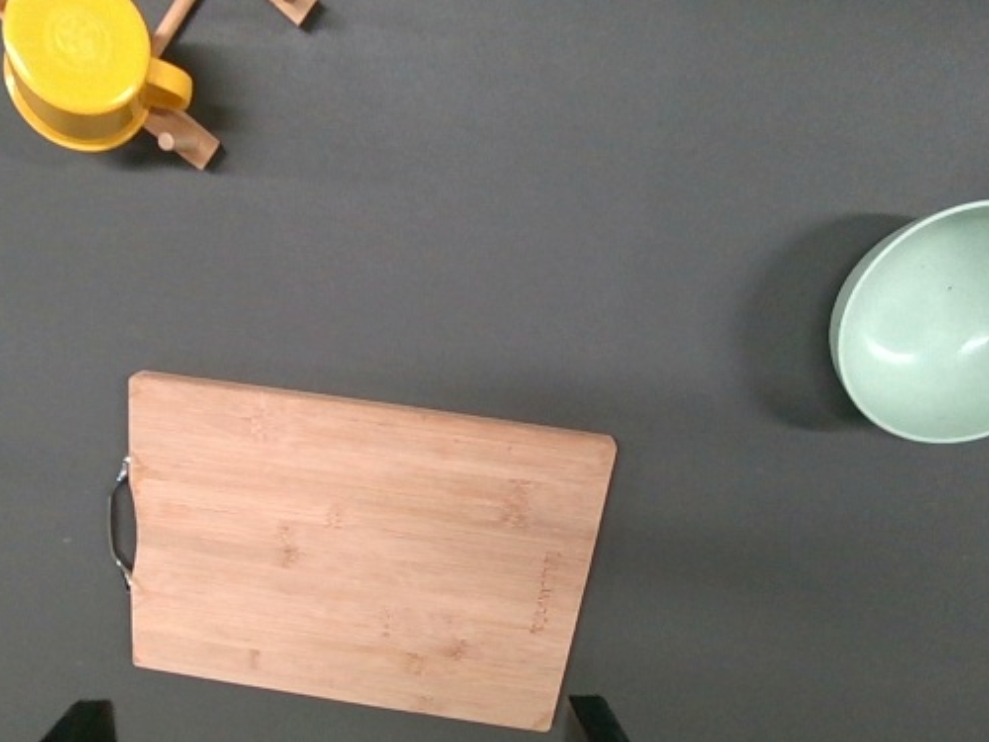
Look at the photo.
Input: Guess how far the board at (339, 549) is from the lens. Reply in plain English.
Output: Looking through the camera, the board at (339, 549) is about 0.549m away.
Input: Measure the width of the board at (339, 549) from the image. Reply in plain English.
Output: The physical width of the board at (339, 549) comes out to 0.324m.
